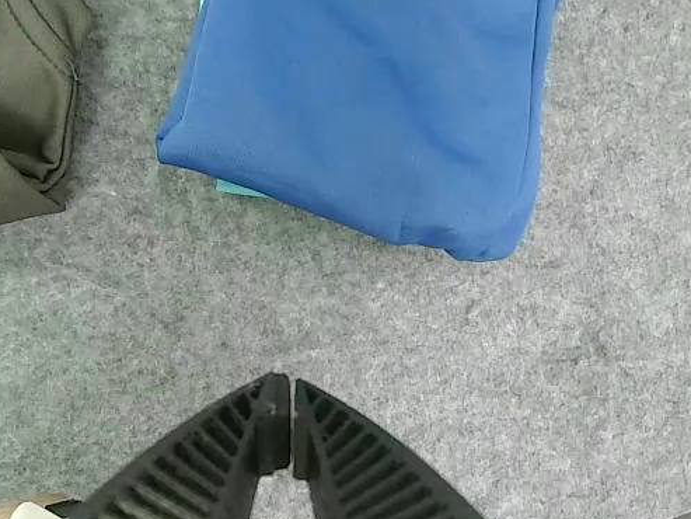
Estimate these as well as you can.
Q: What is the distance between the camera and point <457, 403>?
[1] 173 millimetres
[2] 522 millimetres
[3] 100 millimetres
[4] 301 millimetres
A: [4]
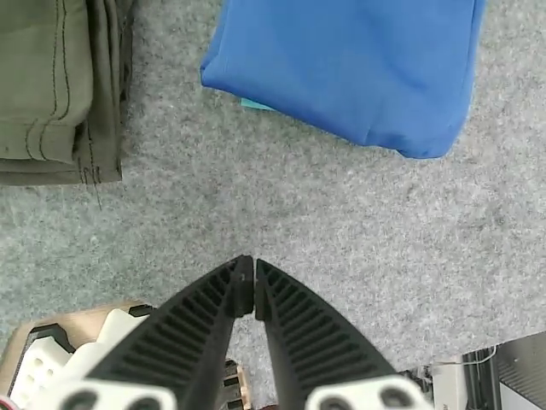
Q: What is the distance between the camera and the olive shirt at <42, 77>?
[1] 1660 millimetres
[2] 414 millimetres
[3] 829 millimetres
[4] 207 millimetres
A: [4]
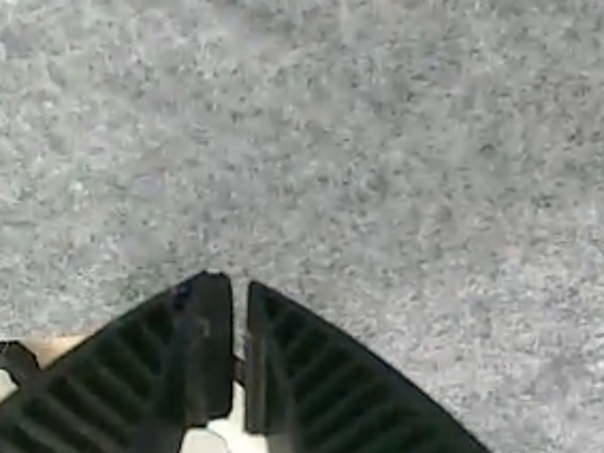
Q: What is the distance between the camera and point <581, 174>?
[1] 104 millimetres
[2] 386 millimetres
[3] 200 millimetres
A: [3]
